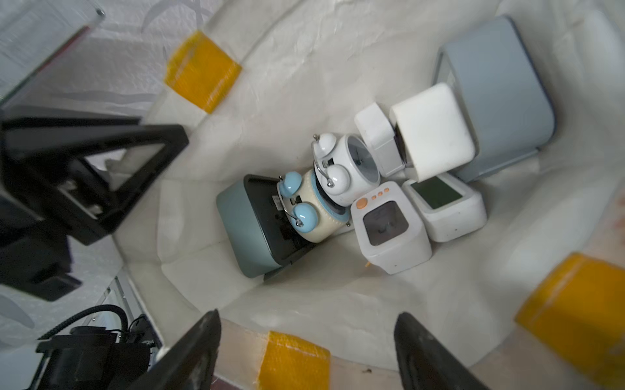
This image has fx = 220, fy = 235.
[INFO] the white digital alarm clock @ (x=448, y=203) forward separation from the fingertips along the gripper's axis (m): 0.123
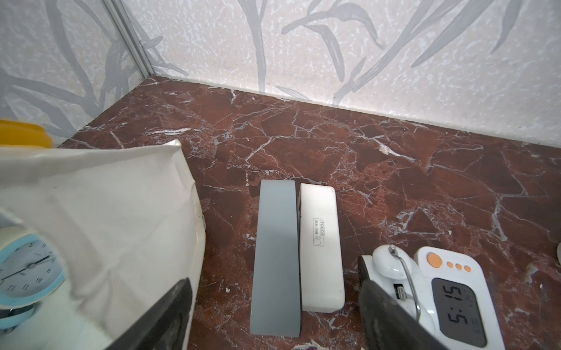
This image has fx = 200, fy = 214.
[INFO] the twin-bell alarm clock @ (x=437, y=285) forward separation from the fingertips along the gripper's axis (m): 0.087
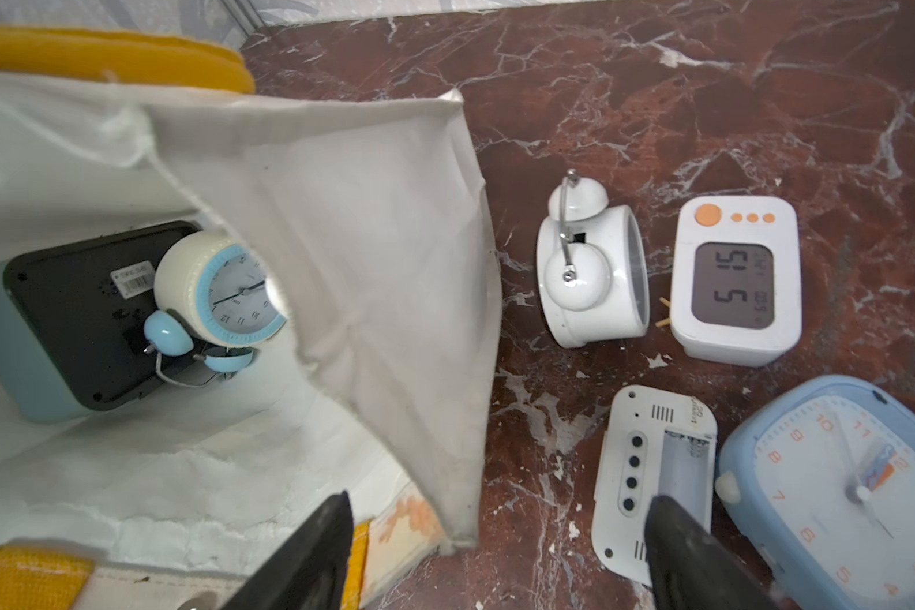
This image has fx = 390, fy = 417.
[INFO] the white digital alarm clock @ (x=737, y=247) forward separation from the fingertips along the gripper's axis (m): 0.166
